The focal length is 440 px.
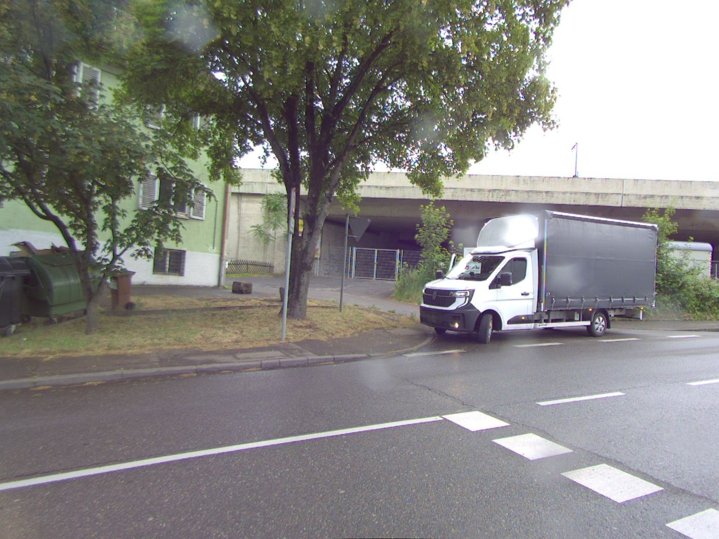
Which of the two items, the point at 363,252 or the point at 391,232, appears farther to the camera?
the point at 391,232

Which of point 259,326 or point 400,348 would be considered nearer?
point 400,348

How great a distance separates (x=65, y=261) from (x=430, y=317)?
802 centimetres

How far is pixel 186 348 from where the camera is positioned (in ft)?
27.1

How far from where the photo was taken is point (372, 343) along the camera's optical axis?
366 inches

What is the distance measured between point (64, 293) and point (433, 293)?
794 cm

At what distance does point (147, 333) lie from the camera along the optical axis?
9.12 meters

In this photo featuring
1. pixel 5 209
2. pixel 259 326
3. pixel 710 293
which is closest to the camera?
pixel 259 326

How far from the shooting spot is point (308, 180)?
11.0m

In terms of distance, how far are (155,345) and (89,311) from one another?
186 cm

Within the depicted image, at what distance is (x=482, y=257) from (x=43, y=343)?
10158 millimetres

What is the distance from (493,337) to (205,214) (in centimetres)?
1253

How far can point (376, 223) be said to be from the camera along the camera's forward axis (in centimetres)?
4055

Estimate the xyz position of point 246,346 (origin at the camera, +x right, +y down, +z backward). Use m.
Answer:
(-2.16, 1.42, -8.65)

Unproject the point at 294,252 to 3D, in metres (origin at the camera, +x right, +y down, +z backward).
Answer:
(-1.67, -0.43, -11.59)

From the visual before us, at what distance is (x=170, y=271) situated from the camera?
17301mm

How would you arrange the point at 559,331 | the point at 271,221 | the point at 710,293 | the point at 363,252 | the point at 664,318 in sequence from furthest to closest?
the point at 363,252, the point at 271,221, the point at 710,293, the point at 664,318, the point at 559,331

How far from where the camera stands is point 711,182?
26.6m

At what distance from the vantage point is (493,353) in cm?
1069

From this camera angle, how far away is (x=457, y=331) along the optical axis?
11399mm

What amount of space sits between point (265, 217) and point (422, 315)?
938 inches

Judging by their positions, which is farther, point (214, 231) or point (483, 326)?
point (214, 231)

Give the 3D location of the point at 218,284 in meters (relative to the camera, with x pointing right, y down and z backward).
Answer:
(-5.74, 0.61, -18.51)
